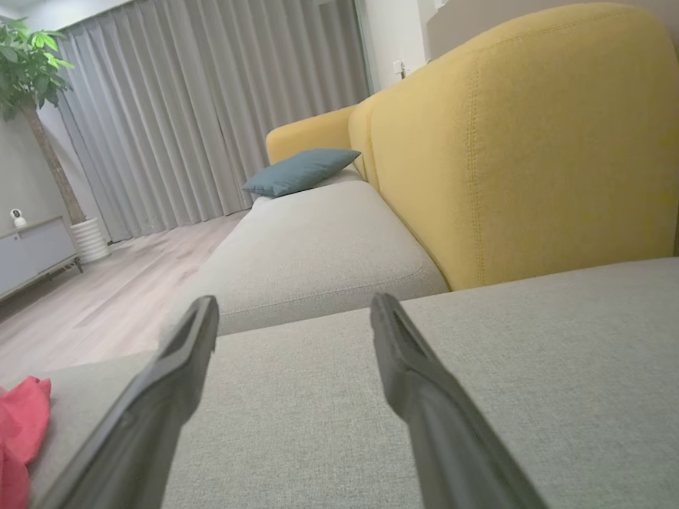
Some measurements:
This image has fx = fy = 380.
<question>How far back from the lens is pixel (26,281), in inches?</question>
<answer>roughly 90.0 inches</answer>
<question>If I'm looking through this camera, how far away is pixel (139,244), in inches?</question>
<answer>roughly 135.8 inches</answer>
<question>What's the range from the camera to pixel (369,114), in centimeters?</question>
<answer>roughly 166.5 centimeters</answer>
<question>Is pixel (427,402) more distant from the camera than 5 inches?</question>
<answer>no</answer>
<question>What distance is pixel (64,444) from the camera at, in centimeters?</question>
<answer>roughly 32.9 centimeters</answer>
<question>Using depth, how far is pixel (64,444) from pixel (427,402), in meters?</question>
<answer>roughly 0.416 meters</answer>
